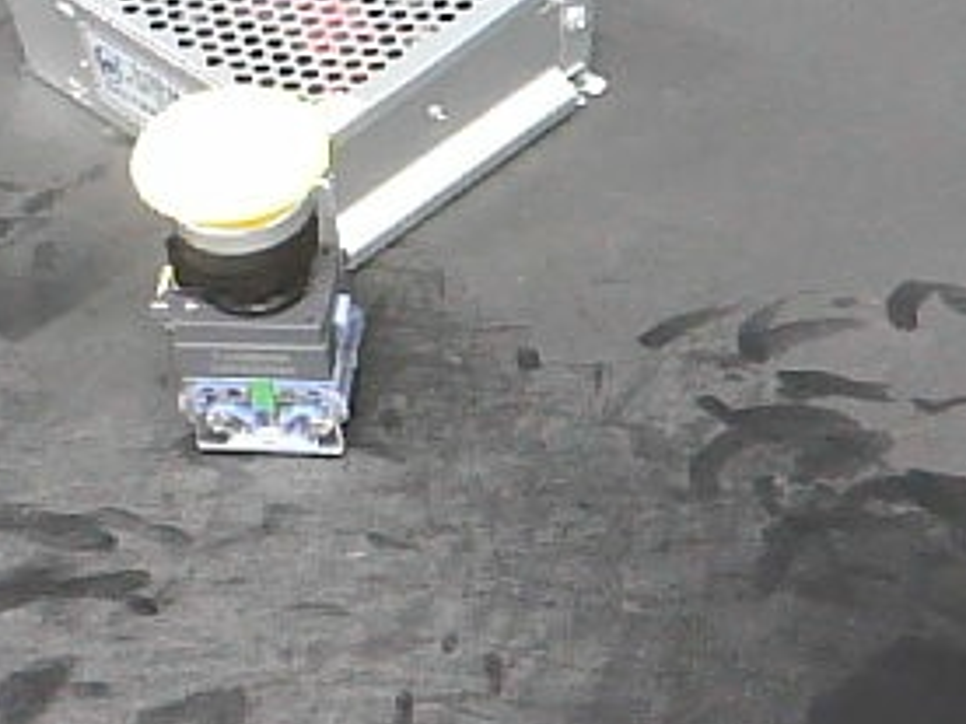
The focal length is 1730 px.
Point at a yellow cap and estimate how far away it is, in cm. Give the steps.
Location: (232, 159)
Opposite edges: (131, 157), (327, 157)
Span in the image = 327 - 131 = 196 px
Actual span ≈ 3.8 cm
Distance = focal length * actual span / span in the image = 1730 * 3.8 / 196 = 33.5 cm
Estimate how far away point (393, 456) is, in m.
0.38
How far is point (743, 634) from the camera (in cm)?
34.1
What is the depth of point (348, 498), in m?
0.37
